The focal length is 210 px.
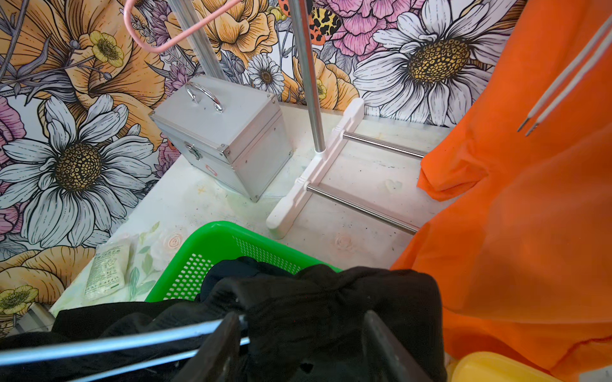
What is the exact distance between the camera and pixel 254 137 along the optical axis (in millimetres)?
415

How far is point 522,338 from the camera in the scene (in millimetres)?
256

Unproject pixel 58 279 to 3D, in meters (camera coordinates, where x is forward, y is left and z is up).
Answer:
(0.502, 0.569, -0.174)

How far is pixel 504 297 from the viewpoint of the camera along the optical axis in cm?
17.2

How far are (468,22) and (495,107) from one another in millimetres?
170

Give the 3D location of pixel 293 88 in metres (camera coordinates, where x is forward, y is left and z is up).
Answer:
(0.642, 0.022, 0.312)

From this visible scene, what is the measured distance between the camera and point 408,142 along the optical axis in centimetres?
50.1

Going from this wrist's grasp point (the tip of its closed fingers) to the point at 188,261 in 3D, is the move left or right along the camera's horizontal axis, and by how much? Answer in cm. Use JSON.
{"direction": "left", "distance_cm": 19.1}

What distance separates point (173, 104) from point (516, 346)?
68.3 cm

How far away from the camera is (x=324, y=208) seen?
1.511 feet

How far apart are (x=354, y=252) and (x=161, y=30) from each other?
692 mm

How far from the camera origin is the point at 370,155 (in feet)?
1.66

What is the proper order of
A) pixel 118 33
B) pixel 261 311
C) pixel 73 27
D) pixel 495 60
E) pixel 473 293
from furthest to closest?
pixel 118 33 → pixel 73 27 → pixel 495 60 → pixel 473 293 → pixel 261 311

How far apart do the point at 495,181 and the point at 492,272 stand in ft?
0.51

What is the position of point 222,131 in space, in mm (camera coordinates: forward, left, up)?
(393, 142, 117)

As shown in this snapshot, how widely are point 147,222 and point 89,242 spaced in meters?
0.16

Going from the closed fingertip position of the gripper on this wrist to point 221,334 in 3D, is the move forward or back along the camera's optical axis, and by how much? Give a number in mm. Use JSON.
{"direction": "back", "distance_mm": 17}

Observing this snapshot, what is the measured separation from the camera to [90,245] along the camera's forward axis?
1.770 feet

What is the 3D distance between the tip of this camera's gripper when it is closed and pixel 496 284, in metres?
0.18

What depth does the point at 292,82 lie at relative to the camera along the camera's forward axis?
626 millimetres

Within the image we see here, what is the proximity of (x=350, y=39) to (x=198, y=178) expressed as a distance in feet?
1.59

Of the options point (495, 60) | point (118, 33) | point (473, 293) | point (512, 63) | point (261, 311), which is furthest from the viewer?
point (118, 33)

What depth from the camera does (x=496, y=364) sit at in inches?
10.14

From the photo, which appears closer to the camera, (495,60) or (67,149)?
(495,60)

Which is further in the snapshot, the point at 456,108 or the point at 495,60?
the point at 456,108

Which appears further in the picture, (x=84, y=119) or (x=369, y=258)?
(x=84, y=119)

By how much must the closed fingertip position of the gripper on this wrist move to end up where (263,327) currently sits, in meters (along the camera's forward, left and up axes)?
(0.003, 0.017, -0.004)
